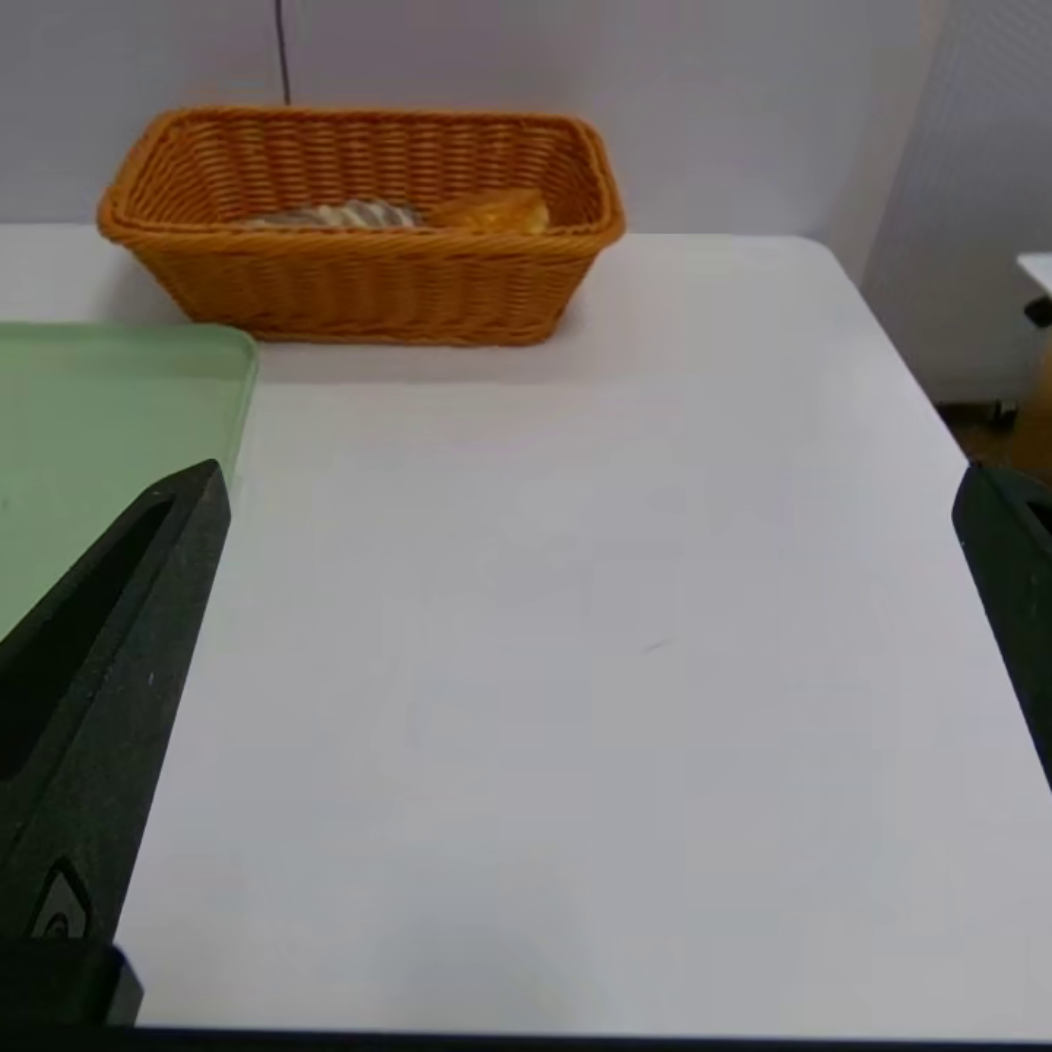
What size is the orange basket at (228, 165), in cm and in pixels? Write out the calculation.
Actual size ≈ 29.1 cm
Edges: (98, 220), (621, 232)
Size in pixels = √((621 - 98)² + (232 - 220)²) = 523 px
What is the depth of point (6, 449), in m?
0.50
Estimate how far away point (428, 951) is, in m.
0.31
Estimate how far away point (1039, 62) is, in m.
1.48
